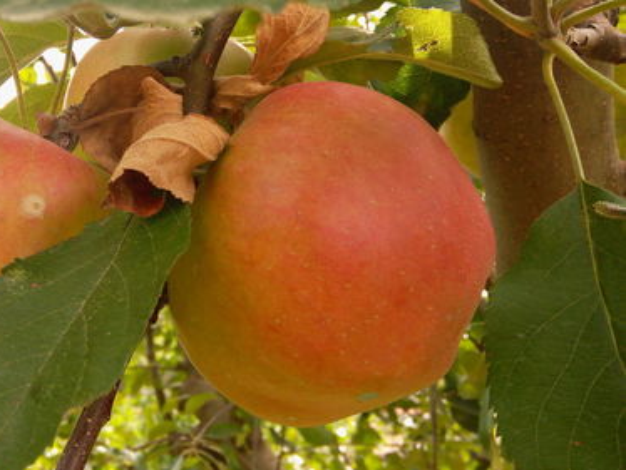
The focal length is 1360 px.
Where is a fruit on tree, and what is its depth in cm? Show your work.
Pixel: (330, 256)
Edges: (263, 417), (394, 102)
Span in the image = √((394 − 263)² + (417 − 102)²) = 341 px
True span ≈ 7.4 cm
Depth = focal length × true span / span in the image = 1360 × 7.4 / 341 = 29.5 cm
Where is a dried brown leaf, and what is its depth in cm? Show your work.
Pixel: (169, 158)
Edges: (111, 191), (221, 127)
Span in the image = √((221 − 111)² + (191 − 127)²) = 127 px
True span ≈ 2.8 cm
Depth = focal length × true span / span in the image = 1360 × 2.8 / 127 = 30.0 cm
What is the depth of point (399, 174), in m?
0.30
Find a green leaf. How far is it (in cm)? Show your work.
Pixel: (415, 45)
Edges: (297, 61), (487, 49)
Span in the image = √((487 − 297)² + (61 − 49)²) = 190 px
True span ≈ 4.7 cm
Depth = focal length × true span / span in the image = 1360 × 4.7 / 190 = 33.6 cm
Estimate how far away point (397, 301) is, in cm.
29.1
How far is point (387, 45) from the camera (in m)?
0.34
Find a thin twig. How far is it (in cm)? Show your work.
Pixel: (561, 114)
Edges: (544, 54), (581, 179)
Span in the image = √((581 − 544)² + (179 − 54)²) = 130 px
True span ≈ 3.3 cm
Depth = focal length × true span / span in the image = 1360 × 3.3 / 130 = 34.5 cm
